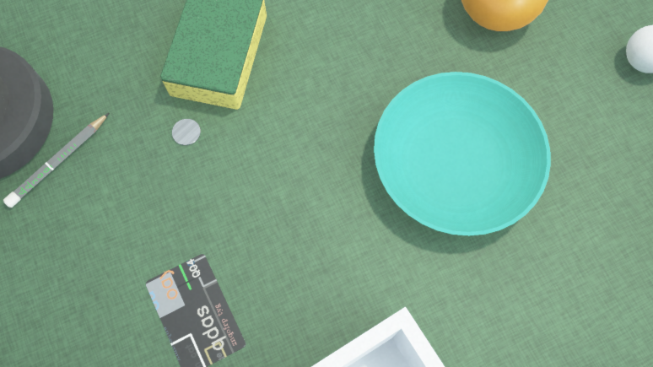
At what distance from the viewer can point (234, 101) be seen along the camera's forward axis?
0.575m

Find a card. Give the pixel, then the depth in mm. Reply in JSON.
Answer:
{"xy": [195, 315], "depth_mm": 532}

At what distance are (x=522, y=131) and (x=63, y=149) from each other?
403mm

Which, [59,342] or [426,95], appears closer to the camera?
[59,342]

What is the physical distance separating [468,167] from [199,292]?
25.4 centimetres

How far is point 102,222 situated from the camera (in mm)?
558

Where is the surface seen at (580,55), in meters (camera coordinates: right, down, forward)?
(0.239, -0.120, 0.610)

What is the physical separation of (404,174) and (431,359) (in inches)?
6.81

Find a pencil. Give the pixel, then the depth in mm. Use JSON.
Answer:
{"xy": [53, 162], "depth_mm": 566}

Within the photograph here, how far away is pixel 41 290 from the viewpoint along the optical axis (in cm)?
53.9

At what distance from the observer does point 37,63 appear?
608 mm

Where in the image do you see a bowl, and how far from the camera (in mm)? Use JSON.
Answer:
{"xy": [462, 153], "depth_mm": 574}

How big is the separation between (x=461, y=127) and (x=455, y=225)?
9.7 centimetres

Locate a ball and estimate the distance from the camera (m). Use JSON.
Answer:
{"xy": [652, 49], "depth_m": 0.568}

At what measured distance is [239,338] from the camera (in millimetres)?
526

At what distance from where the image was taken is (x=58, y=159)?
568mm

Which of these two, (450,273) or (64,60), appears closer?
(450,273)

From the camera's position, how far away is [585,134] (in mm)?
584

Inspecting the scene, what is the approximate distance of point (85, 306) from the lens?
53.5 centimetres

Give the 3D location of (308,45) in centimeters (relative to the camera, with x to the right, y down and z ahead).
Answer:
(-1.7, -13.1, 61.4)

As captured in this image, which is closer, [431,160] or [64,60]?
[431,160]
